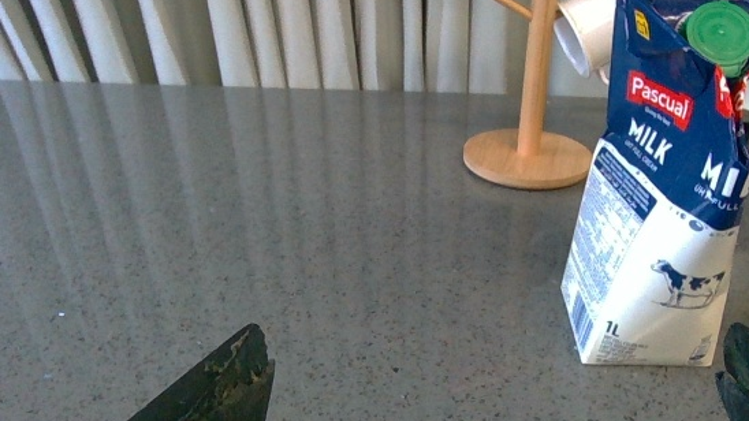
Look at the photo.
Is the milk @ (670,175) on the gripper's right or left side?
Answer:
right
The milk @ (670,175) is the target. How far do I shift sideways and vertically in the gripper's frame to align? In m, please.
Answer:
0.098 to the right, then 0.039 down
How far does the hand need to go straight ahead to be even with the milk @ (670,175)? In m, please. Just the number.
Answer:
0.148
